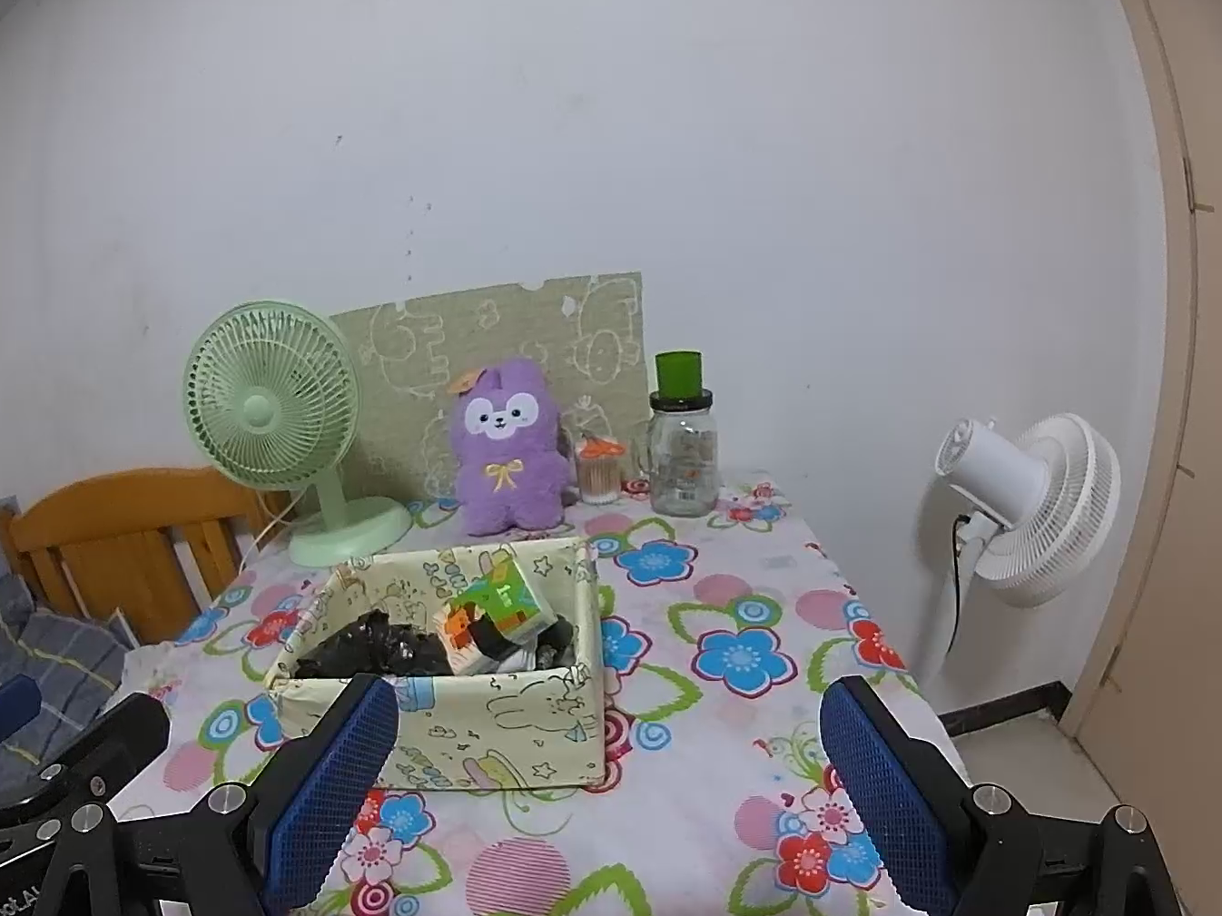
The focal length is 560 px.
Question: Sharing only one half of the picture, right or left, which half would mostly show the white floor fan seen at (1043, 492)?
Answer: right

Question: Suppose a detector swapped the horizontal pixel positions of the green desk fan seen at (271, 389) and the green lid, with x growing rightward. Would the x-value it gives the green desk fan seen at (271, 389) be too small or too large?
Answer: too large

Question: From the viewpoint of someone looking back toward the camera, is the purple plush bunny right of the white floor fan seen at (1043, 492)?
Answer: yes

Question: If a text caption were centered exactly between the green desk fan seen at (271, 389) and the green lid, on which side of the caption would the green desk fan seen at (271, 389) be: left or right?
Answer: left

